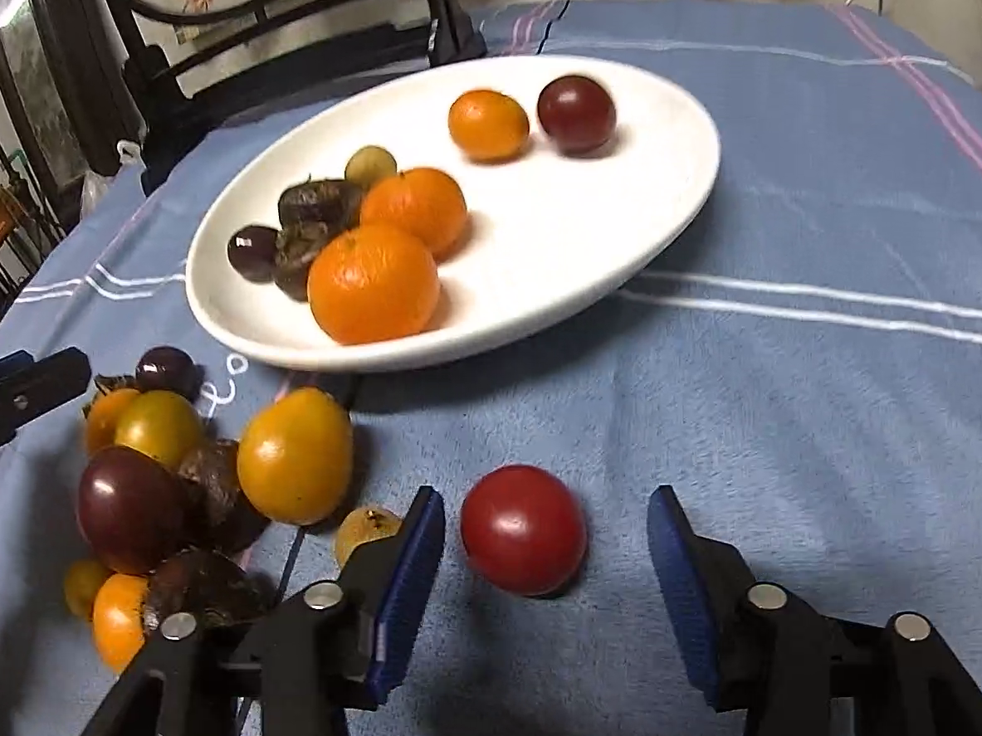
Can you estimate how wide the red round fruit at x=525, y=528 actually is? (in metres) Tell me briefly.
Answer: Edge to edge, the red round fruit at x=525, y=528 spans 0.031m.
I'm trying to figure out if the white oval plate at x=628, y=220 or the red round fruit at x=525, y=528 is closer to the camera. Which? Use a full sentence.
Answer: Out of the white oval plate at x=628, y=220 and the red round fruit at x=525, y=528, closest to the camera is the red round fruit.
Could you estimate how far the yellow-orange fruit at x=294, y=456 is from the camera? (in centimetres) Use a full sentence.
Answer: The camera is separated from the yellow-orange fruit at x=294, y=456 by 12.6cm.
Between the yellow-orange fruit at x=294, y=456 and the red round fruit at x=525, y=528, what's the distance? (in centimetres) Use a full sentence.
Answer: A string stretched from the yellow-orange fruit at x=294, y=456 to the red round fruit at x=525, y=528 would measure 6.7cm.
